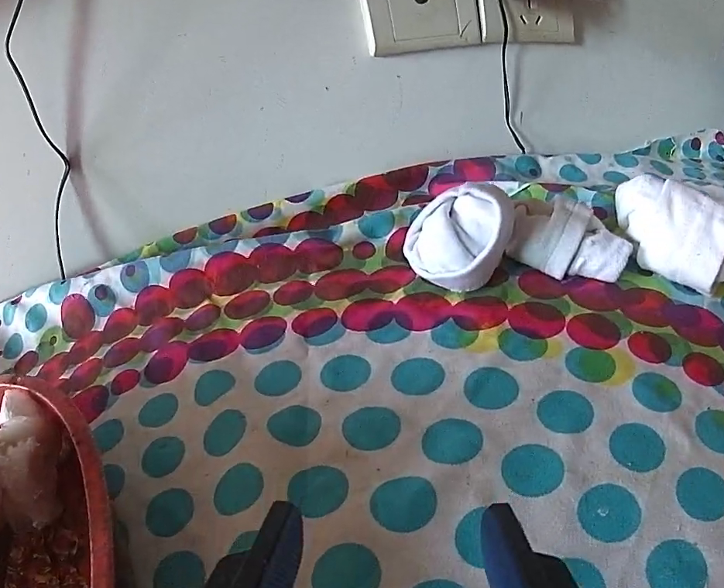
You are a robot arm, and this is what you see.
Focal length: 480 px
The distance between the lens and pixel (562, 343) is 21.6 centimetres.
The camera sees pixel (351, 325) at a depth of 25.5 centimetres.
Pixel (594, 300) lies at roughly 23.9 centimetres from the camera.
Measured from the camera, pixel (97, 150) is 31.8 centimetres away.
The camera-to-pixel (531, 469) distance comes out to 16.4 centimetres.
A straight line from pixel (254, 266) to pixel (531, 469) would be 21.8 centimetres long.
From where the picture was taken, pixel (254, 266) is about 31.2 centimetres away.
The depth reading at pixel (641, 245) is 23.8 centimetres.
